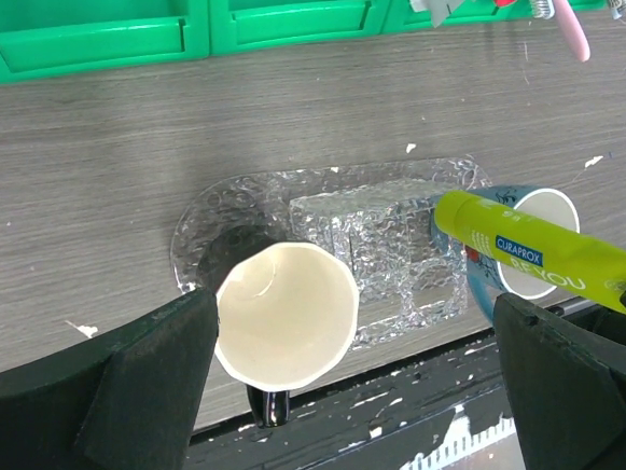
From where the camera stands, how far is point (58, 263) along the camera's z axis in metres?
0.317

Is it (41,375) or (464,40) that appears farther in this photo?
(464,40)

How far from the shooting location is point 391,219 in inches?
11.78

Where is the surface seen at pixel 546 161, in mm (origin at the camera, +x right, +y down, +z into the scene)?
(238, -75, 451)

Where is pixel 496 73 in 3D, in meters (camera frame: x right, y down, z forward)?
(0.167, -0.147, 0.411)

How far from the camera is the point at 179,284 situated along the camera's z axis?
0.345 m

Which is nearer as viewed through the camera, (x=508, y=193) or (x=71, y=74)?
(x=71, y=74)

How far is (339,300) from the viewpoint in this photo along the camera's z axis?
10.59 inches

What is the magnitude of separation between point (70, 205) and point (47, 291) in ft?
0.190

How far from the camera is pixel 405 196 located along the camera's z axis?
30.8cm

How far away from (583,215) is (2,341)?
0.530 metres

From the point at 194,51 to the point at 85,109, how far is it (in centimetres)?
7.9

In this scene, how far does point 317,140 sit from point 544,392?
0.944 ft

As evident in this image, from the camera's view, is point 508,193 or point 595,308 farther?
point 595,308

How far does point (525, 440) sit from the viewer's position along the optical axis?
11.5 centimetres

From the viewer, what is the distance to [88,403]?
8.3 centimetres

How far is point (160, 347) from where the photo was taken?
111mm

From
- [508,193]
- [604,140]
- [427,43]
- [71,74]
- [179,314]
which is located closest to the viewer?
[179,314]

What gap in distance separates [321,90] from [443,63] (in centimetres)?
11.5

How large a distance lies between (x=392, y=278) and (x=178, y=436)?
0.208 meters

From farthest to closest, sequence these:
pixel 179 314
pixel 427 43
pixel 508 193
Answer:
pixel 427 43 > pixel 508 193 > pixel 179 314

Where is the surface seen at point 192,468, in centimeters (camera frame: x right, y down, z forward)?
(-9.4, 18.3, 37.1)

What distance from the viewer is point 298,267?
270mm
